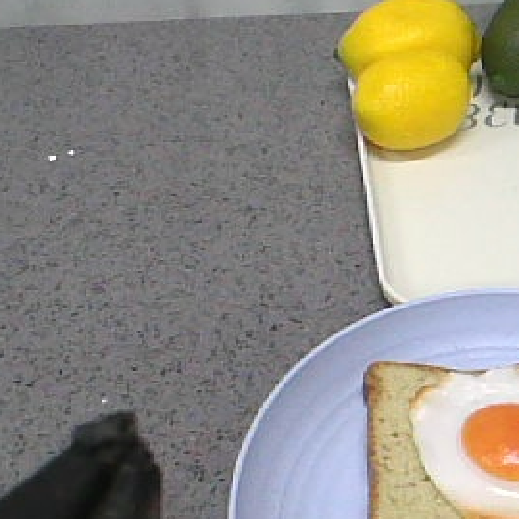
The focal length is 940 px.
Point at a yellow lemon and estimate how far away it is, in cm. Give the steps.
Pixel: (412, 95)
Opposite edges: (352, 99), (468, 99)
Size in pixels = 468 - 352 = 116 px
Actual size ≈ 6.7 cm
Depth = focal length * actual size / size in pixels = 940 * 6.7 / 116 = 54.3 cm
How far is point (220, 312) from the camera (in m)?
0.467
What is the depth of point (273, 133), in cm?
59.3
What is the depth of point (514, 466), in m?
0.347
